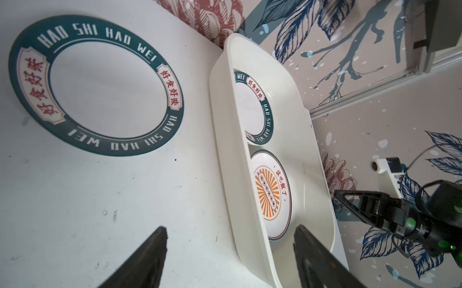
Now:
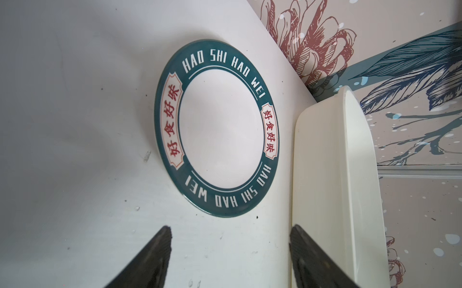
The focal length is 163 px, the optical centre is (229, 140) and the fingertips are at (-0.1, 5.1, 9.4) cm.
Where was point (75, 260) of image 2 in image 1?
out of view
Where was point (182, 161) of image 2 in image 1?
[62, 119]
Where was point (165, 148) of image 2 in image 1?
[34, 108]
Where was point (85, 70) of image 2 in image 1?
out of view
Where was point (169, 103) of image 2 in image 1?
[32, 73]
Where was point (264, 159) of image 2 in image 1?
[169, 112]
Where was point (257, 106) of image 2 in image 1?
[151, 69]
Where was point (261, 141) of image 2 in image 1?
[164, 97]
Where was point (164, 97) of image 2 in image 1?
[22, 68]
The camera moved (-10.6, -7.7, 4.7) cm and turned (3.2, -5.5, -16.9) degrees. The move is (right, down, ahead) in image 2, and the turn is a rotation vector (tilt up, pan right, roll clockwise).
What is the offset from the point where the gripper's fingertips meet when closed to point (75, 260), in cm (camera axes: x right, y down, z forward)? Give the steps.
Match in image 1: out of view, so can't triangulate
Depth by eye ≈ 9.8 cm
Right of the camera ≈ -9.3 cm
Down from the camera ≈ 6.8 cm
From the fingertips = (right, down, depth) - fingertips = (-9.3, 6.8, 9.8) - (-0.1, 5.1, 9.4) = (-9.2, 1.7, 0.4) cm
If I closed now, would that point be between the fingertips? no
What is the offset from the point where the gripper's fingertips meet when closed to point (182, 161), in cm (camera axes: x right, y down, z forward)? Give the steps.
Match in image 1: (62, 119)
Lens distortion: small
Without the rotation = (62, 119) rotated by (-3.2, 5.5, 16.9) degrees = (103, 89)
Disparity in x = 103 - 182 = -79 px
Pixels from centre = 103 - 229 = -126 px
Depth = (focal length × move right - pixels from centre × move ahead) / disparity = (163 × (-10.6) - (-126) × 4.7) / (-79) = (-1727.8 - (-592.2)) / (-79) = -1135.6 / (-79) = 14.4 cm
Right of the camera ≈ -4.2 cm
Down from the camera ≈ 1.7 cm
From the fingertips = (right, down, depth) - fingertips = (-4.2, 1.7, 14.4) - (-0.1, 5.1, 9.4) = (-4.1, -3.4, 5.0) cm
If I closed now, would that point be between the fingertips? no
